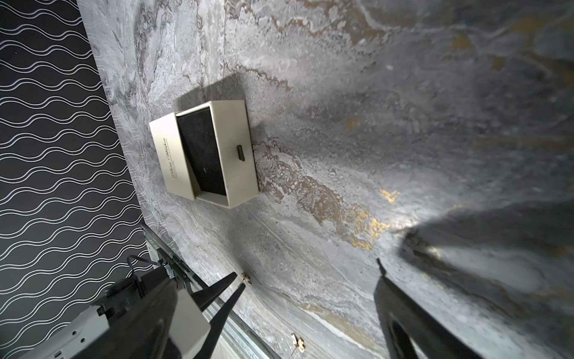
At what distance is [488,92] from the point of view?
0.233 feet

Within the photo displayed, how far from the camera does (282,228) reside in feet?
0.556

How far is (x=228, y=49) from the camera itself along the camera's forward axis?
159mm

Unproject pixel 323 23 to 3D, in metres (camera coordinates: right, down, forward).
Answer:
(0.024, -0.073, 0.103)

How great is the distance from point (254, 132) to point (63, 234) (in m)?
0.741

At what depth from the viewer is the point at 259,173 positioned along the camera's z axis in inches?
6.79

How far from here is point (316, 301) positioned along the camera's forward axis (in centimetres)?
16.3

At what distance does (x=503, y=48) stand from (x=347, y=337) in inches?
6.85

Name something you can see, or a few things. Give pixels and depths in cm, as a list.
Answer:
- drawer-style jewelry box [236,140]: 15.8 cm

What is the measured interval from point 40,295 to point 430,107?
0.907m

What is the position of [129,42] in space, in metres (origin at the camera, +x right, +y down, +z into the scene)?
(-0.232, -0.193, 0.312)

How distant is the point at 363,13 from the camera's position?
3.56 inches

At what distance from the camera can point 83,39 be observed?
1.904 feet

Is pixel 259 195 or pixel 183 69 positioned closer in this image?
pixel 259 195

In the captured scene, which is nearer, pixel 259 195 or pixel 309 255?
pixel 309 255

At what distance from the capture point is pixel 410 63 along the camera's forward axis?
84mm

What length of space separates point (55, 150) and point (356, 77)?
794mm

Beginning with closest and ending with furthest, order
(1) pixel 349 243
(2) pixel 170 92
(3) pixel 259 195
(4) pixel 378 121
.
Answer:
(4) pixel 378 121 → (1) pixel 349 243 → (3) pixel 259 195 → (2) pixel 170 92
